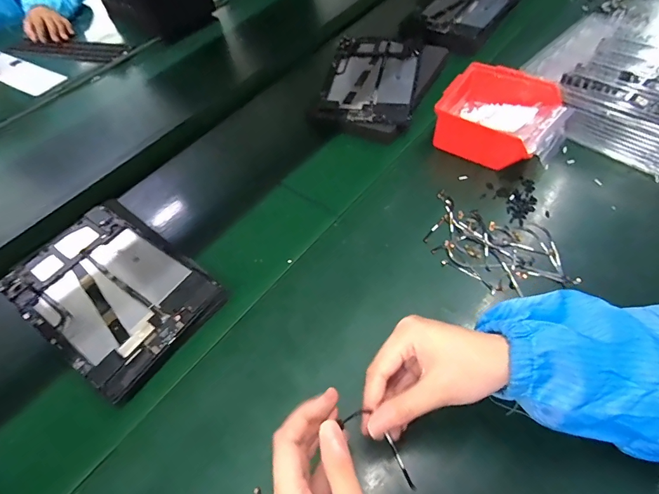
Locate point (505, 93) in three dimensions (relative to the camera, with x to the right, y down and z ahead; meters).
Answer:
(0.242, -0.211, 0.524)

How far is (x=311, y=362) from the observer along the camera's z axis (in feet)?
1.282

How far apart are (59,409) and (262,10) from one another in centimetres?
108.4

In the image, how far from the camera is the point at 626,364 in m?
0.260

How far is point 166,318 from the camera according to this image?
15.78 inches

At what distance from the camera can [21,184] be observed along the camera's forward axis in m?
1.056

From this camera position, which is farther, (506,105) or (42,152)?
(42,152)

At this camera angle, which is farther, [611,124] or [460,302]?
[611,124]

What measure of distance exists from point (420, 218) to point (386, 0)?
1.353 metres

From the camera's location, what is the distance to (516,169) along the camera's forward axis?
50.0cm

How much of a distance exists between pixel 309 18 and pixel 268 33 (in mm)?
144

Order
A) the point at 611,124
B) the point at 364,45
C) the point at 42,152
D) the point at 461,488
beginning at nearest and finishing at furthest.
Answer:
the point at 461,488
the point at 611,124
the point at 364,45
the point at 42,152

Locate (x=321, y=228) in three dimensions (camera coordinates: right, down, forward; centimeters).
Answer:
(-1.0, -2.4, 48.5)

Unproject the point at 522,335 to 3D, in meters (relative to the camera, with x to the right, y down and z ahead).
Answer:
(0.134, 0.062, 0.265)

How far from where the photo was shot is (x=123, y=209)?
512mm

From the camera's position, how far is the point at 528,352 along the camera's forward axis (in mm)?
256

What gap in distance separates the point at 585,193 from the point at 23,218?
4.410 ft

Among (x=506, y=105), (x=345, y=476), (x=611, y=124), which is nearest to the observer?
(x=345, y=476)

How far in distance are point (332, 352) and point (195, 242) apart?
0.233 metres

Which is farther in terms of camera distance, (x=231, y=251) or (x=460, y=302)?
(x=231, y=251)

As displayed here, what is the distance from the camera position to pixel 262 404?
14.40 inches

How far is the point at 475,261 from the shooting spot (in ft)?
1.412

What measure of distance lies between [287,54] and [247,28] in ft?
0.486
